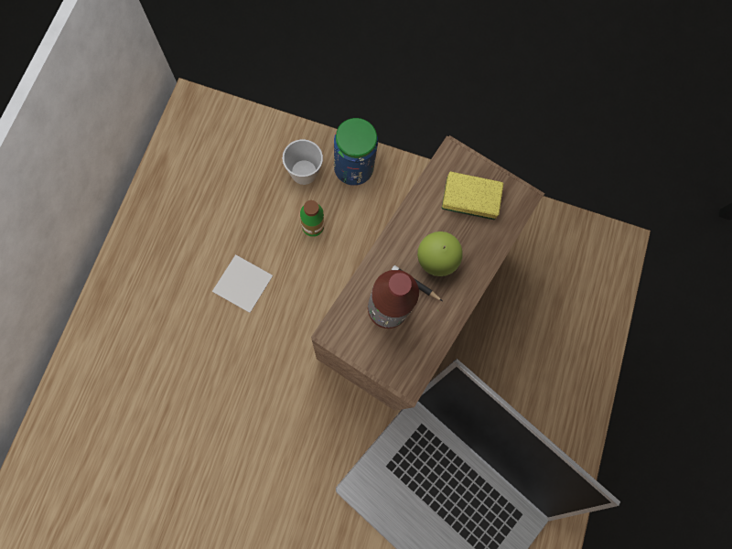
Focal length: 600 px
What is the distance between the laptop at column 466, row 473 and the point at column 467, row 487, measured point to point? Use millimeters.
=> 26
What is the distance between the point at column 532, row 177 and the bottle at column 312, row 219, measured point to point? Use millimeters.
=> 1275
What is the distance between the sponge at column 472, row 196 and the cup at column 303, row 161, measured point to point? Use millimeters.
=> 487
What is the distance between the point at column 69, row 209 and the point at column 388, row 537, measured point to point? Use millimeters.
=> 878
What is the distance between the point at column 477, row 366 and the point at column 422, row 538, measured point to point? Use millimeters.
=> 355
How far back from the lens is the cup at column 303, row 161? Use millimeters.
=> 1343
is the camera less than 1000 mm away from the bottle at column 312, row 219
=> No.
